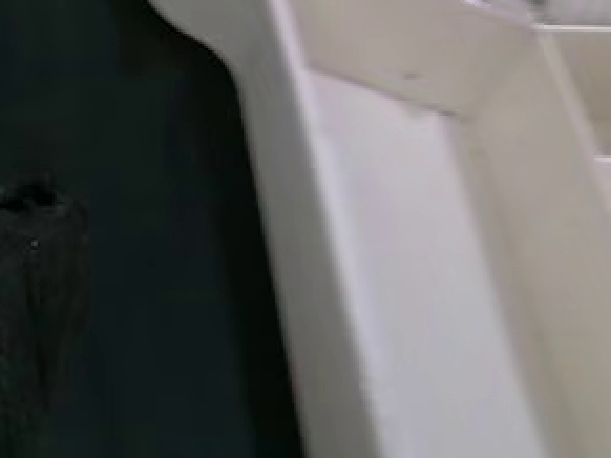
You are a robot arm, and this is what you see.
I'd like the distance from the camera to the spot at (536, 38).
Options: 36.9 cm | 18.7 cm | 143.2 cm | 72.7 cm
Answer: 18.7 cm
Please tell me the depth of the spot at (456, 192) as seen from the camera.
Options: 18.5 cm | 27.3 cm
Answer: 18.5 cm
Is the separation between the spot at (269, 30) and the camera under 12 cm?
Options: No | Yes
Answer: No
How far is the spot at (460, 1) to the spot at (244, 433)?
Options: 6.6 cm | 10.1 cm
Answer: 10.1 cm
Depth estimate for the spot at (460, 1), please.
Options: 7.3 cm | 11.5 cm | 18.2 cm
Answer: 18.2 cm
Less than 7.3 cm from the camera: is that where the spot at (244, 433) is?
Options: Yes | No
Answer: No
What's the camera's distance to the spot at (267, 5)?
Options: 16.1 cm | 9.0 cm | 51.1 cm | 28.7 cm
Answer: 16.1 cm
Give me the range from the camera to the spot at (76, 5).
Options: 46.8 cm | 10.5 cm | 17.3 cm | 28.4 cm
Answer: 17.3 cm
